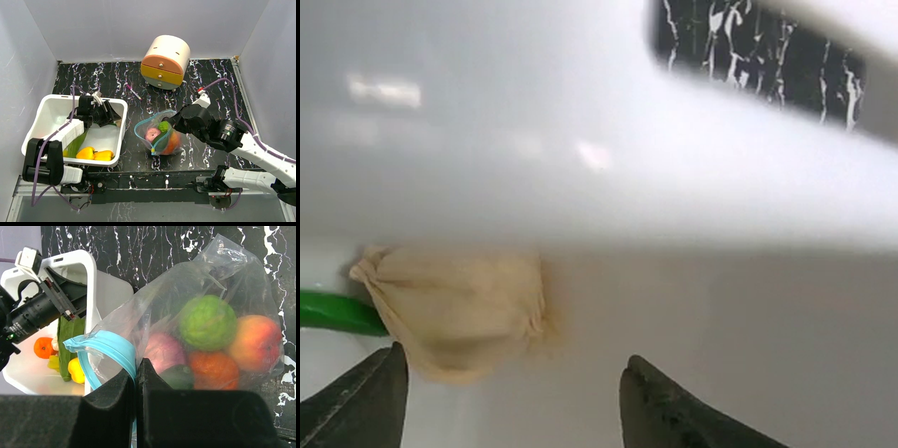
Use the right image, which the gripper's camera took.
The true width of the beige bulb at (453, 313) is 3.6 centimetres.
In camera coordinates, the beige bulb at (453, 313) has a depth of 15.9 centimetres.
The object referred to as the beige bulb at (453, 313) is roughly 5.3 centimetres long.
